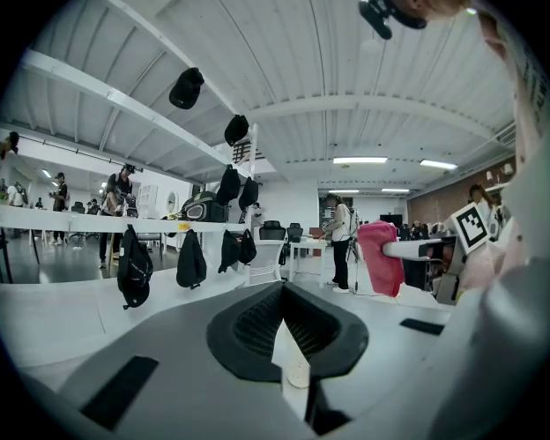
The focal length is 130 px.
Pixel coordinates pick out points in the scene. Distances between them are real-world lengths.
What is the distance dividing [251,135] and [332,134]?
7.008 ft

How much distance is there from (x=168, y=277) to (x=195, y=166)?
84.1 centimetres

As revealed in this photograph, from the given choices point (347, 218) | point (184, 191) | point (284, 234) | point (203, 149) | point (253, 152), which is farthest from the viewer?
point (184, 191)

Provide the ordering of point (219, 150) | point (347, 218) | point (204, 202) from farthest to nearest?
point (347, 218)
point (219, 150)
point (204, 202)

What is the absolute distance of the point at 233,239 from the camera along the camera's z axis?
79.0cm

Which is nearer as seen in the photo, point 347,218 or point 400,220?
point 347,218

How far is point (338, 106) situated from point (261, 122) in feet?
4.607

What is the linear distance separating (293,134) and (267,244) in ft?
8.030

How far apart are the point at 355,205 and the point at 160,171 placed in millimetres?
5795

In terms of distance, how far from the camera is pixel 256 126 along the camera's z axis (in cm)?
114.6

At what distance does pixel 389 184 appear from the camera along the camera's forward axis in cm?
415.0

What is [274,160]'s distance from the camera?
330.7 cm

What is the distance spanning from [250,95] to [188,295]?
8.162ft

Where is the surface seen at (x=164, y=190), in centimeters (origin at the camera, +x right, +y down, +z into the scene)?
(-337.8, -90.1, 335.9)

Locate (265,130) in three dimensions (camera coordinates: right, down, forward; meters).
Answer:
(-0.202, -1.833, 2.430)

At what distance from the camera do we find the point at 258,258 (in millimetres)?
1266

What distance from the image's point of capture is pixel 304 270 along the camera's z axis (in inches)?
121.35

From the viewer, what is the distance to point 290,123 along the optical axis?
2172 mm

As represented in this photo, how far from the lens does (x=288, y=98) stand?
1594mm

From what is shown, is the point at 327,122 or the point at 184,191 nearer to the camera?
the point at 327,122

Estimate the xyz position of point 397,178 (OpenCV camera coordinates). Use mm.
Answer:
(4676, -1580, 3814)

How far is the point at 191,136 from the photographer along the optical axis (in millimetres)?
532

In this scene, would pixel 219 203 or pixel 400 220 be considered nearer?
pixel 219 203
